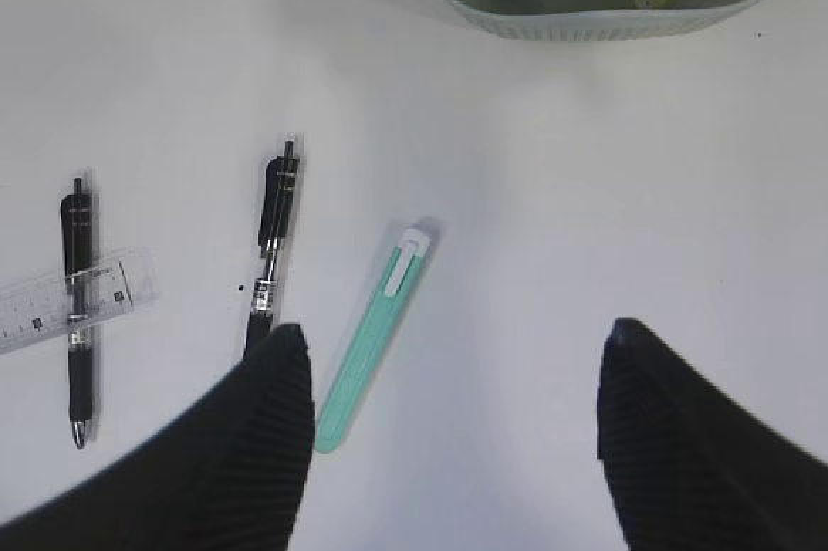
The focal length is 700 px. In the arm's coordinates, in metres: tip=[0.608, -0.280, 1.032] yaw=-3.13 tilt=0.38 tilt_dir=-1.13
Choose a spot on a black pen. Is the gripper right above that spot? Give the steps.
Black pen: at (281, 166)
Spot straight below the gripper: (516, 206)
Offset right in the picture ≈ -0.122 m
Offset up in the picture ≈ 0.021 m
Picture right, in the arm's axes = (cos(yaw), sin(yaw)) = (cos(-3.13), sin(-3.13)) = (-1.000, -0.012)
Picture up, in the arm's axes = (-sin(yaw), cos(yaw)) = (0.012, -1.000)
Move = offset right × picture right + offset up × picture up = -0.122 × (-1.000, -0.012) + 0.021 × (0.012, -1.000) = (0.122, -0.020) m
New position = tip + move = (0.608, -0.280) + (0.122, -0.020) = (0.730, -0.300) m
Length of the move = √(0.122² + (-0.020)²) = 0.124 m
Lined up (within 0.02 m)? 0.124 ≥ 0.02, so no
